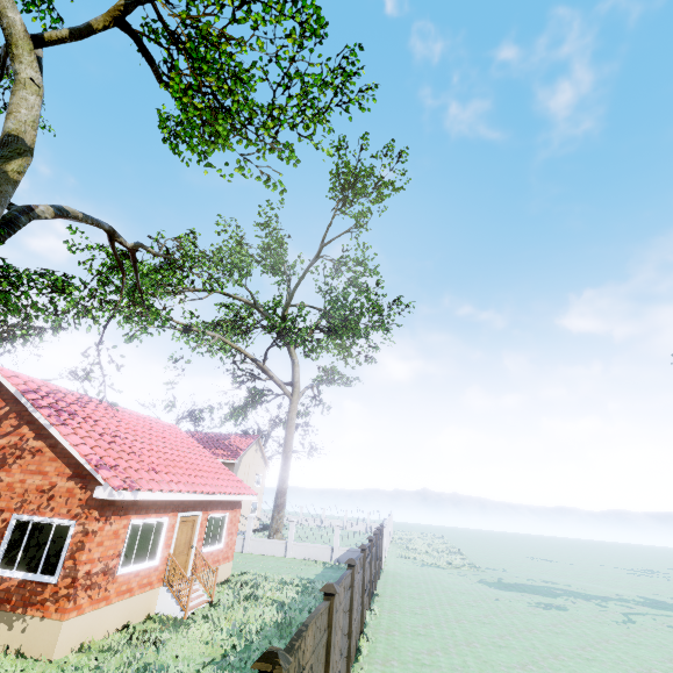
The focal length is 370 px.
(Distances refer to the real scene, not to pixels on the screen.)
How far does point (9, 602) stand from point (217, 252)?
89.3 feet

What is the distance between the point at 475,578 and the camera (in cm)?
2392

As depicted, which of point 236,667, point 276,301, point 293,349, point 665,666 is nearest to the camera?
point 236,667

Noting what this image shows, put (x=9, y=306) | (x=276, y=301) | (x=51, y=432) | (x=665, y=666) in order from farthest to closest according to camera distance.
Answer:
1. (x=276, y=301)
2. (x=665, y=666)
3. (x=51, y=432)
4. (x=9, y=306)

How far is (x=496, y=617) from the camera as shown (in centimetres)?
1527

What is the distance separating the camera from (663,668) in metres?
11.5

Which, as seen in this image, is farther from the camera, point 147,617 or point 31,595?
point 147,617

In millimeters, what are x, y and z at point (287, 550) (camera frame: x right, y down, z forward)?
(-3288, 14262, 24986)

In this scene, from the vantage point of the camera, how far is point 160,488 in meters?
11.4

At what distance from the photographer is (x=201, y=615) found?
1223 centimetres

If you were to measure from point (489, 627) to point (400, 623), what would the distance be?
3.47 meters

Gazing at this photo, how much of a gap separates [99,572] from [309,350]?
2189cm

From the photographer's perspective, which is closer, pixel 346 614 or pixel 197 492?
pixel 346 614

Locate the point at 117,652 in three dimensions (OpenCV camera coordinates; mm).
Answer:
(-5495, 7927, 9382)

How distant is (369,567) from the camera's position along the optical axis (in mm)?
14808

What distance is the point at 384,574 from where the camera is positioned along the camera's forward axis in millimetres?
21957

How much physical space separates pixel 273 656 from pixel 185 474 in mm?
12083

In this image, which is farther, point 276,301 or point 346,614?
point 276,301

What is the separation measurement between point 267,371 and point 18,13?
2745 centimetres

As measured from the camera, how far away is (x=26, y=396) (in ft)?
37.0

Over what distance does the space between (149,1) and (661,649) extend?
2643 cm

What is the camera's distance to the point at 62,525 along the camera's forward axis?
9878 mm

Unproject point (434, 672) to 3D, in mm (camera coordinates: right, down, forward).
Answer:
(2544, 8782, 9862)
